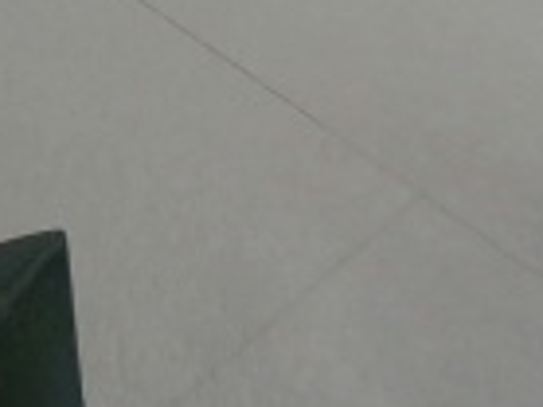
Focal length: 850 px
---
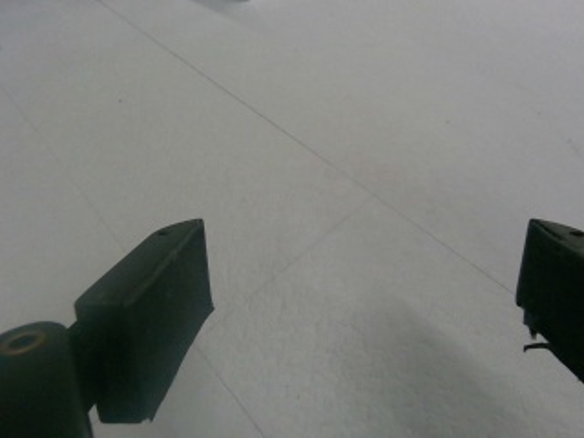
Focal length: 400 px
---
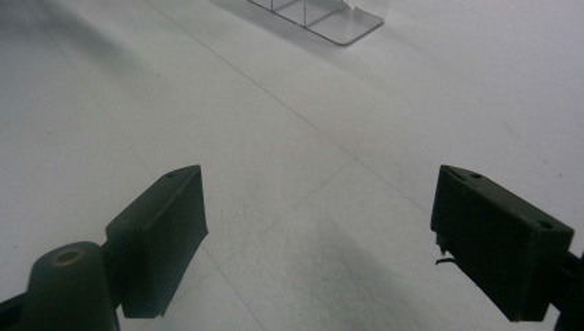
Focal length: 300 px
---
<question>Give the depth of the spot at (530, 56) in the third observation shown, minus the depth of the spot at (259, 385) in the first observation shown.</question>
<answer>73 millimeters.</answer>
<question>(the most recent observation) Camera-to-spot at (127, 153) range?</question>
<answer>Approximately 179 millimeters.</answer>
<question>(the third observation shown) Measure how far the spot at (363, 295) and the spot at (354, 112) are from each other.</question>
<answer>Approximately 113 millimeters.</answer>
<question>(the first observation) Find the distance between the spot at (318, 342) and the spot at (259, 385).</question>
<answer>Approximately 14 millimeters.</answer>
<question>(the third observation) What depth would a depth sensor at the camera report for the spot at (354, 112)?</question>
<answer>Approximately 195 millimeters.</answer>
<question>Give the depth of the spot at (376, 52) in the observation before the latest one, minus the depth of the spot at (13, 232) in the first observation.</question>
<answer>54 millimeters.</answer>
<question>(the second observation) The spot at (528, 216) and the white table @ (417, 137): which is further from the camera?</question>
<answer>The white table @ (417, 137).</answer>
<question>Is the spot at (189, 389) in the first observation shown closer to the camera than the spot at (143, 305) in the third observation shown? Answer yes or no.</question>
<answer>No.</answer>
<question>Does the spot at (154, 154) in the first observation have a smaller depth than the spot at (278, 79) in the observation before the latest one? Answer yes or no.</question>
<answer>Yes.</answer>
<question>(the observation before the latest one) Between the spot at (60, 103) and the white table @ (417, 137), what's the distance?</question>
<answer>Approximately 203 millimeters.</answer>
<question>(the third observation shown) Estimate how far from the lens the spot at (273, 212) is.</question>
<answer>Approximately 154 millimeters.</answer>
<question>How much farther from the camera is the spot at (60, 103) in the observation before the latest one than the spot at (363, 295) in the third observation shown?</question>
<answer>113 millimeters.</answer>
